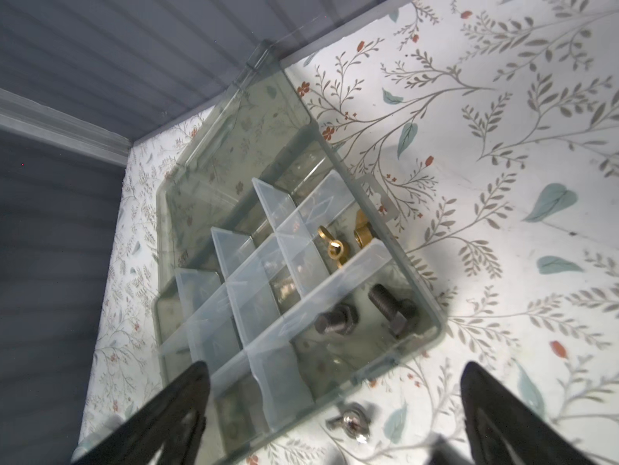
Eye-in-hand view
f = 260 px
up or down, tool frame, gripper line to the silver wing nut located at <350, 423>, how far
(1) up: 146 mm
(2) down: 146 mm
2
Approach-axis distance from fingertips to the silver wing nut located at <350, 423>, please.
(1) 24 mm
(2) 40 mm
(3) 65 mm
3
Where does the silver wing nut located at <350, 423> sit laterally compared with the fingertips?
Right: 10 mm.
